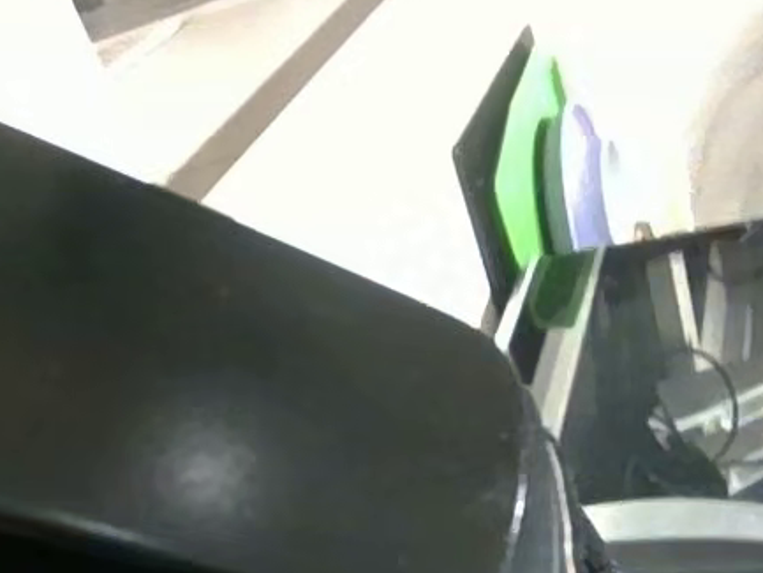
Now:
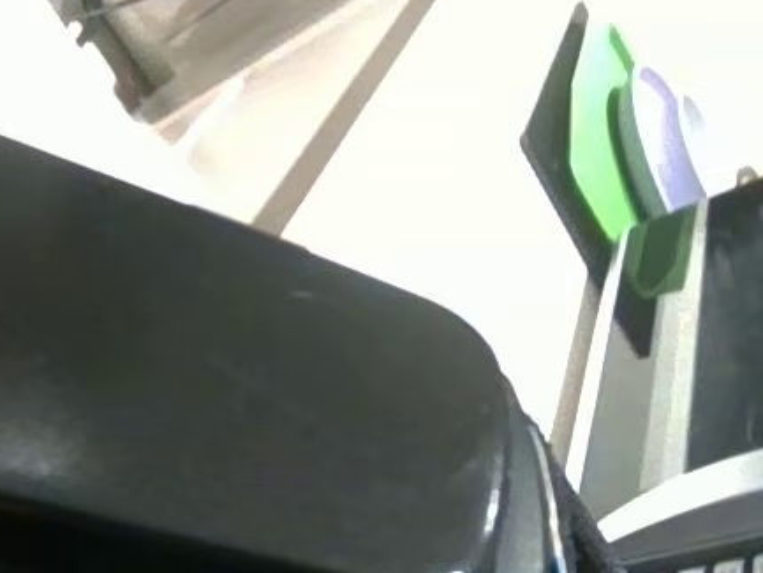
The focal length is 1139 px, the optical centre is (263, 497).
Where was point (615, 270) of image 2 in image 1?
[518, 297]
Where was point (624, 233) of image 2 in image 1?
[532, 263]
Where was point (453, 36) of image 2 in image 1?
[408, 30]
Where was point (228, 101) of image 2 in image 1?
[158, 41]
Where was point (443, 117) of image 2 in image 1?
[385, 109]
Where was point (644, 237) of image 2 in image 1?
[547, 270]
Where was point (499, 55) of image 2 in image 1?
[446, 60]
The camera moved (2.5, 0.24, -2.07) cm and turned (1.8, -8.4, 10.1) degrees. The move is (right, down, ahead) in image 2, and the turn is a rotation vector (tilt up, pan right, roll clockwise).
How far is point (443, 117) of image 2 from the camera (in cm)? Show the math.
Same point in image 1: (385, 109)
Lens distortion: small
With the camera's turn undone = (385, 109) rotated by (-1.8, 8.4, -10.1) degrees = (486, 110)
Parallax in x = 486 - 443 = 43 px
Pixels from centre = 486 - 263 = 223 px
Depth = (focal length * move right - pixels from centre * move ahead) / parallax = (1139 * 2.5 - 223 * (-2.07)) / 43 = (2847.5 - (-461.61)) / 43 = 3309.11 / 43 = 77.0 cm
